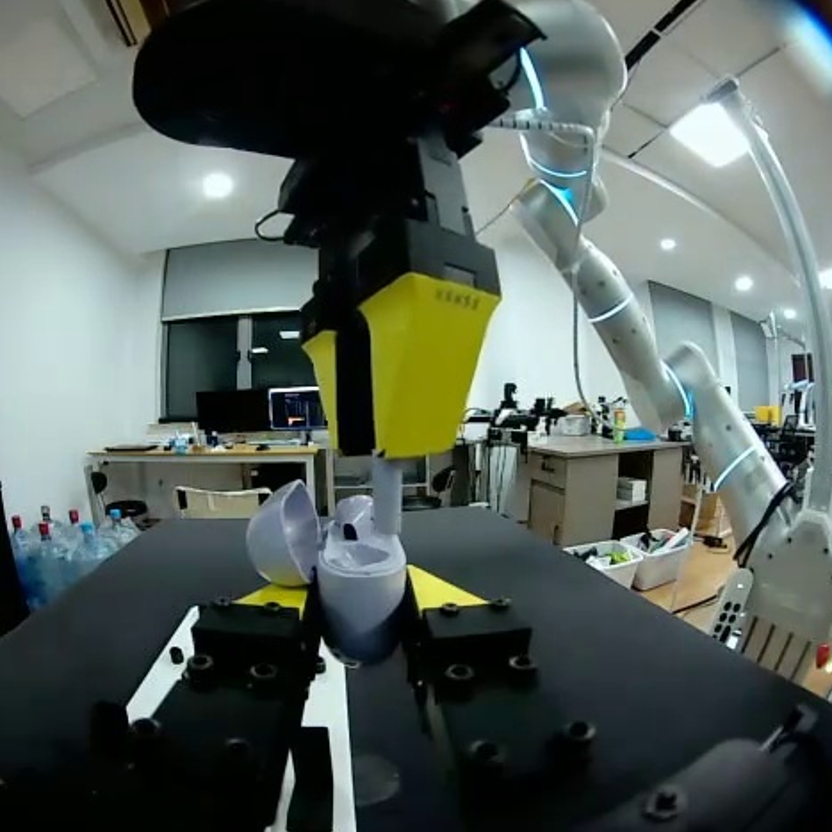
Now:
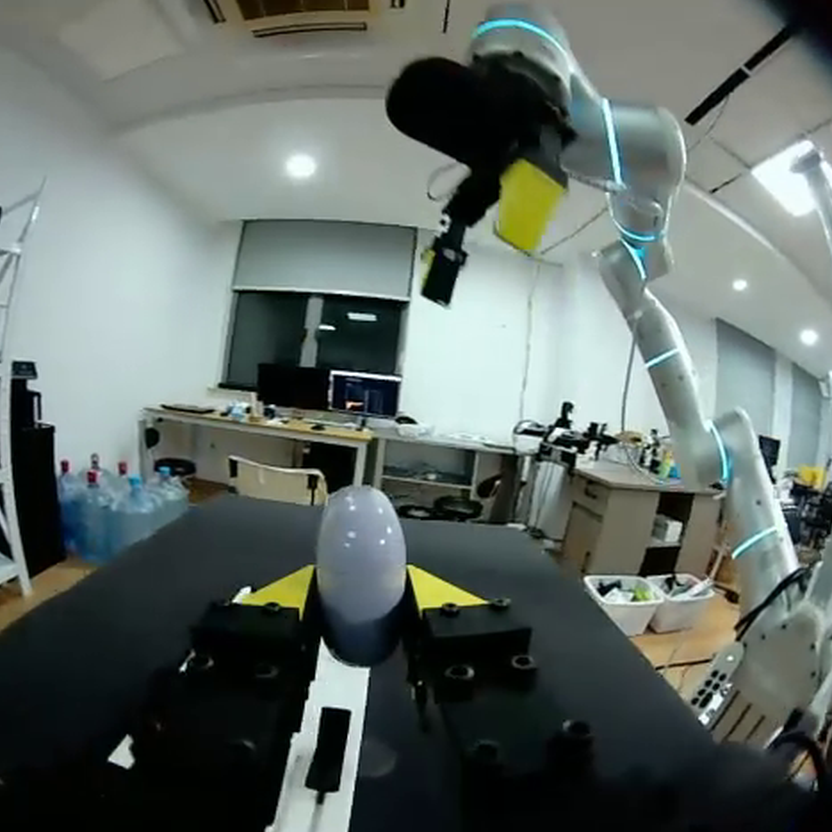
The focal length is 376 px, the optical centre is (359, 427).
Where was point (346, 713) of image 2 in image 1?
[324, 731]
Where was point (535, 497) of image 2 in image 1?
[492, 484]
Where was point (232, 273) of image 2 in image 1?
[159, 305]
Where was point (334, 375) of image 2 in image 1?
[272, 393]
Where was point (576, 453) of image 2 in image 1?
[526, 431]
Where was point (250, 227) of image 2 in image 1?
[173, 255]
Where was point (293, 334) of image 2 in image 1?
[226, 358]
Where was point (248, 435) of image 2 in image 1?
[194, 465]
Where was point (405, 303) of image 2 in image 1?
hidden
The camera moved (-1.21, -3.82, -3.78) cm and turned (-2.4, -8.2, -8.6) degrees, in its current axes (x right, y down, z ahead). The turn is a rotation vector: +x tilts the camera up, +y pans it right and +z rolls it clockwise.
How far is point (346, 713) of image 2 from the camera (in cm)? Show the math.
In image 1: (324, 731)
Lens distortion: too large to triangulate
Estimated depth ≈ 19.6 cm
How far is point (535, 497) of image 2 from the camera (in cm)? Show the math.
In image 1: (492, 484)
Lens distortion: too large to triangulate
Estimated depth ≈ 252.8 cm
